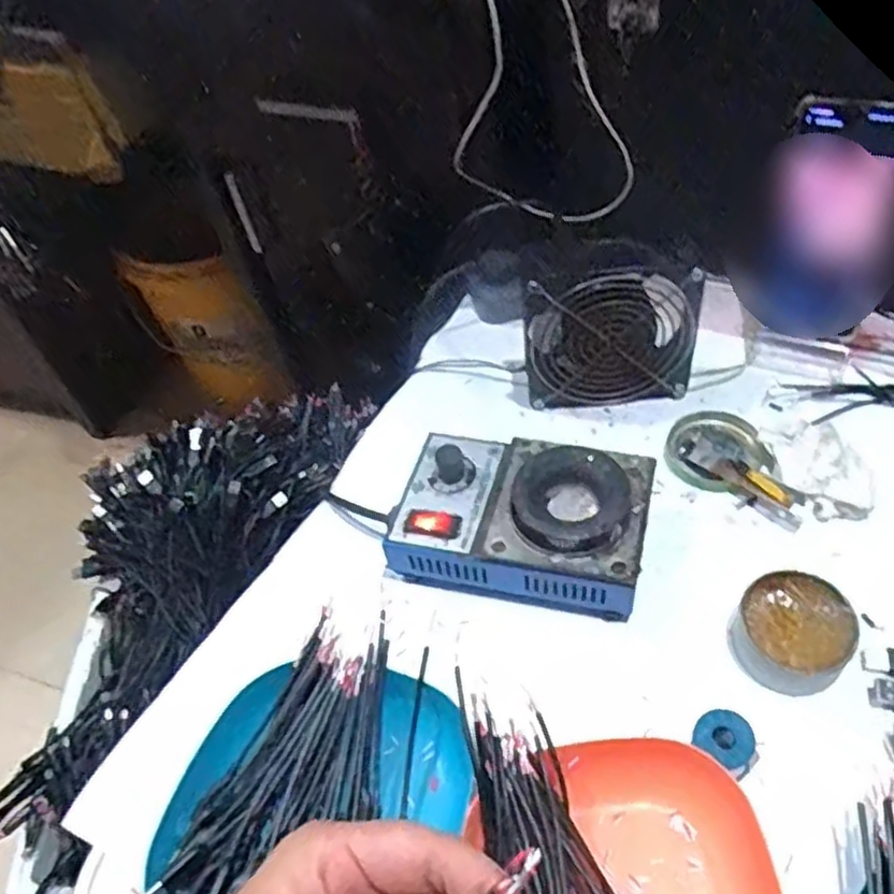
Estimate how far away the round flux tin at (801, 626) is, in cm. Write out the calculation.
Opposite edges: (727, 634), (859, 634)
True span ≈ 7.5 cm
Apparent span = 859 - 727 = 132 px
Focal length ≈ 750 px
Depth = focal length × true span / apparent span = 750 × 7.5 / 132 = 42.6 cm
